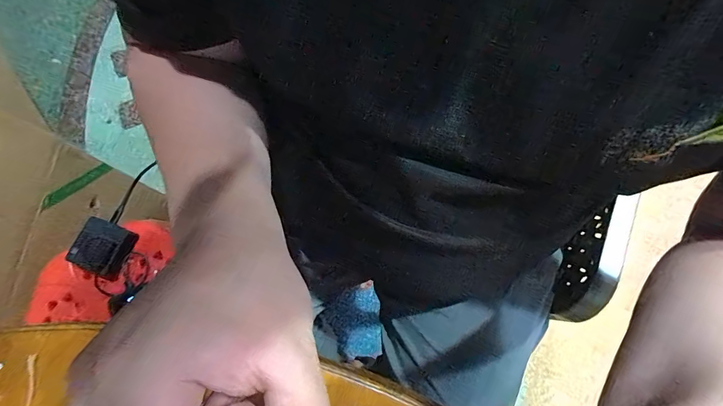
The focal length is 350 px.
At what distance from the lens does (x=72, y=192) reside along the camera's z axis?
679 mm

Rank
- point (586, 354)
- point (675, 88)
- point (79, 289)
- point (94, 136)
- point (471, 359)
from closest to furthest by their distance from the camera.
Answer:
point (675, 88), point (471, 359), point (79, 289), point (586, 354), point (94, 136)

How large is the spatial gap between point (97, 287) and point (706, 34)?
72.9cm

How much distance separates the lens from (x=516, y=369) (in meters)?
0.436

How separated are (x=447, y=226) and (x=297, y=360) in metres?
0.171

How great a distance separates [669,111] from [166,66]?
13.17 inches

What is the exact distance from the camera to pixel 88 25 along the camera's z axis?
47.78 inches

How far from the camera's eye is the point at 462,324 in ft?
1.419

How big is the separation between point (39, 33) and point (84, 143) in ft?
1.509

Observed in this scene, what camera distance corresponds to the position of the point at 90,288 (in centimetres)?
56.8

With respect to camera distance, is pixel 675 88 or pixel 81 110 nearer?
pixel 675 88

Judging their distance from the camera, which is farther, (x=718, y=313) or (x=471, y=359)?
(x=471, y=359)

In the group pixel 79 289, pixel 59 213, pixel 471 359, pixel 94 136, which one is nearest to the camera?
pixel 471 359

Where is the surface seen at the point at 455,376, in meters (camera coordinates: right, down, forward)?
(0.114, 0.212, 0.422)

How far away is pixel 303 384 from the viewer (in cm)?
14.5

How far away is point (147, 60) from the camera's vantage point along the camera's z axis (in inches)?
11.32

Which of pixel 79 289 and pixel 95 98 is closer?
pixel 79 289

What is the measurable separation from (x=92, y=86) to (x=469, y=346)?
1405mm

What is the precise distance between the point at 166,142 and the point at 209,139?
35 mm

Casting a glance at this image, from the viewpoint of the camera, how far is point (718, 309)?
0.178 m

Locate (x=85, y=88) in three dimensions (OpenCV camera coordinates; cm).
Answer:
(-93.2, -38.8, 117.6)

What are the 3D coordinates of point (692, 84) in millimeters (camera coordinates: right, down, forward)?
(149, -54, 157)

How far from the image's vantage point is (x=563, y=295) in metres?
0.442
